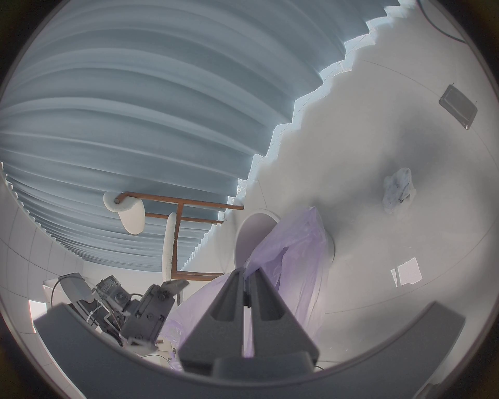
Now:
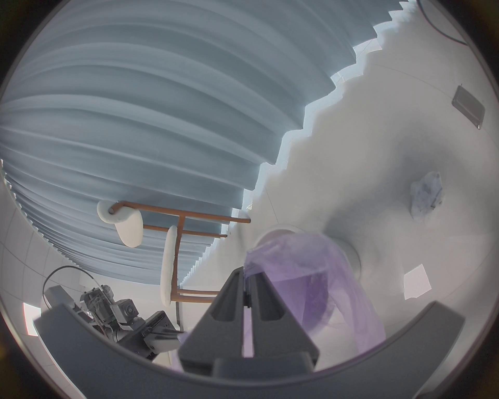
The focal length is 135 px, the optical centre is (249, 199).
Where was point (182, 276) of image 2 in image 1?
[182, 261]
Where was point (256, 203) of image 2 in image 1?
[249, 191]
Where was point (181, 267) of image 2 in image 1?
[181, 253]
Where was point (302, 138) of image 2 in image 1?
[291, 131]
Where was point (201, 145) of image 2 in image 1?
[197, 138]
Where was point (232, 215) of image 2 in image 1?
[228, 202]
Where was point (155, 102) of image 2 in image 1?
[153, 102]
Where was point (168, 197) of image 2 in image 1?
[167, 187]
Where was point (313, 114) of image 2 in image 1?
[301, 109]
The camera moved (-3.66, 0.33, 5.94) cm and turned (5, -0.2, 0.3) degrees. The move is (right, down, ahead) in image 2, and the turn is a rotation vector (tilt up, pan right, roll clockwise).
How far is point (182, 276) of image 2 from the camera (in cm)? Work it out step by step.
In image 1: (182, 261)
Lens distortion: too large to triangulate
Depth ≈ 203.1 cm
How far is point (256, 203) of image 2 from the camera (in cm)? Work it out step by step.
In image 1: (249, 191)
Lens distortion: small
Corrected for the turn = (249, 191) rotated by (-5, 0.2, -0.3) degrees = (249, 203)
Disparity in x = 249 − 256 = -7 px, too small to triangulate
Depth ≈ 77.2 cm
